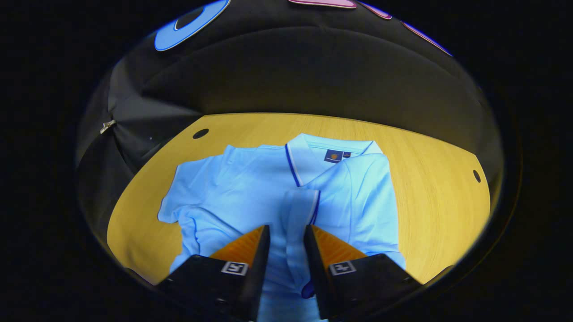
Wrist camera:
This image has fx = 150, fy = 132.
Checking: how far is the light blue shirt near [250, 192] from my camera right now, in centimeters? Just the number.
19.8
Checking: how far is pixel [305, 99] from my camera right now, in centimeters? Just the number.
31.5
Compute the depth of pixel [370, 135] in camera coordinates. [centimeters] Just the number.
27.7
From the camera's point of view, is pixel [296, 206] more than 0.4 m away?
No.
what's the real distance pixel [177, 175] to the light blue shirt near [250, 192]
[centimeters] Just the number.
18.1
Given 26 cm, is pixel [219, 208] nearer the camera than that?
Yes.
